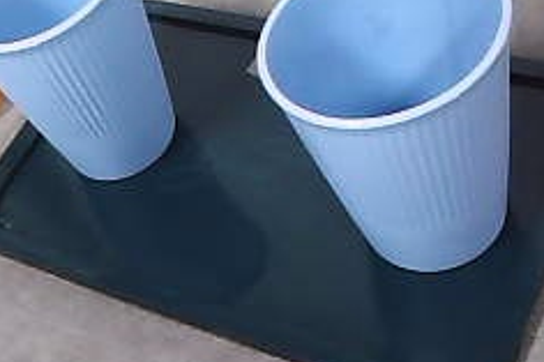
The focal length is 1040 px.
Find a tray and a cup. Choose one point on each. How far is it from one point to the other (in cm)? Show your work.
Tray: at (231, 240), depth ≈ 44.6 cm
Cup: at (381, 56), depth ≈ 39.5 cm
Difference across the image ≈ 9.0 cm
Depth difference = 44.6 − 39.5 = 5.1 cm
Distance = √(difference across the image² + depth difference²) = √(9.0² + 5.1²) = 10.3 cm
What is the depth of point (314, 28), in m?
0.377
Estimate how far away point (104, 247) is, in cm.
46.9
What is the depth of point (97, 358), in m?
0.439
